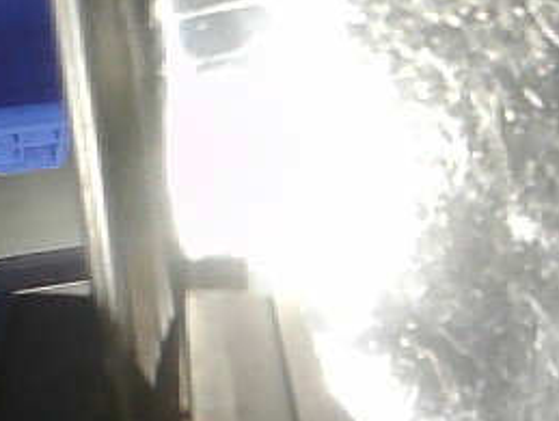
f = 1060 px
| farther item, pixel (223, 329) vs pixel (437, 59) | pixel (437, 59) |
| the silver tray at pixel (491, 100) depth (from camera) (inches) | 6.0 |
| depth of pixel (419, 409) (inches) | 6.1 |
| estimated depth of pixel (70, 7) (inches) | 4.8 |
